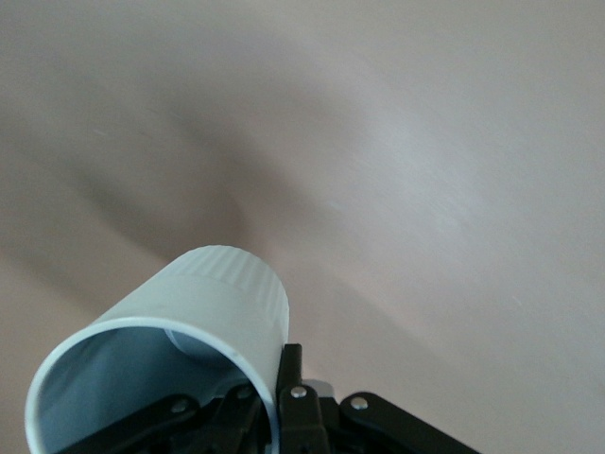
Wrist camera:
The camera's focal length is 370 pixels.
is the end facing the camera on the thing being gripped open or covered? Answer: the end facing the camera is open.
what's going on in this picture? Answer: a black gripper is holding a hollow white cylinder with a ridged end, in front of a plain pale surface with soft shadows on it.
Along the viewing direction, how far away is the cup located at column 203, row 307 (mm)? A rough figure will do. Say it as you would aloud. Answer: one hundred twenty-five millimetres
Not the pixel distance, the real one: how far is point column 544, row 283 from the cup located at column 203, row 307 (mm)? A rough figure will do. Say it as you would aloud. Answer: two hundred seventy-five millimetres
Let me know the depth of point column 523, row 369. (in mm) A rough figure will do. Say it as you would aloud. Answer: three hundred seven millimetres
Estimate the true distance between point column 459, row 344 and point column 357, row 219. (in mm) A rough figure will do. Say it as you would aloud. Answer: one hundred thirty-nine millimetres
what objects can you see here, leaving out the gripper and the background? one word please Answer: cylinder
